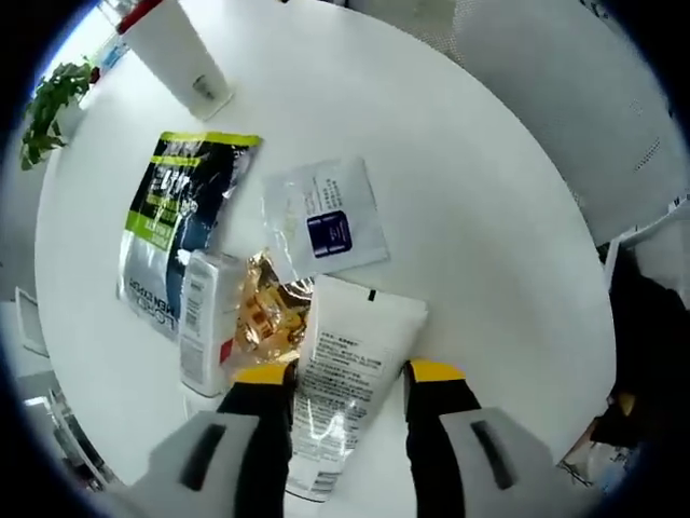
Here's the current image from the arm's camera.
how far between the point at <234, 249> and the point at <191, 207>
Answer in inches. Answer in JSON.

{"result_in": 1.9}

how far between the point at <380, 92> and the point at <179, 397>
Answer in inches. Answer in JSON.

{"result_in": 11.2}

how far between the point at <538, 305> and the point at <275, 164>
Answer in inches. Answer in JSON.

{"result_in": 8.1}

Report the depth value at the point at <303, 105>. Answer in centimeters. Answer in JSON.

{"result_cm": 13.6}

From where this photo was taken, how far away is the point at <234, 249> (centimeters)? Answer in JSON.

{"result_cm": 12.6}

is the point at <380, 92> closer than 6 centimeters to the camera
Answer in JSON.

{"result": false}

